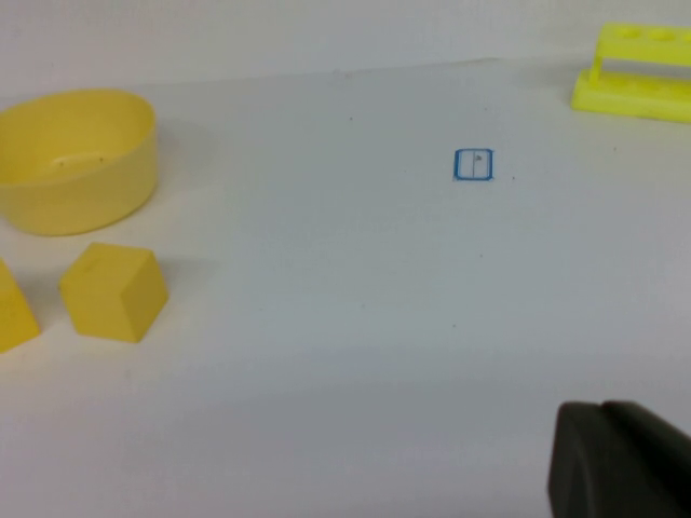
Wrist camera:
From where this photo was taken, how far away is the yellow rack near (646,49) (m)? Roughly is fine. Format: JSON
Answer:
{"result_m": 0.49}
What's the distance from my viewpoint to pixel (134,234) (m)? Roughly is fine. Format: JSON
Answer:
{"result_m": 0.44}
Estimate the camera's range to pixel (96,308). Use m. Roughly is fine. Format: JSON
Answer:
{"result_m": 0.35}
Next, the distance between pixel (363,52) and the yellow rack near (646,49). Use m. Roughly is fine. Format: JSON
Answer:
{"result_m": 0.23}
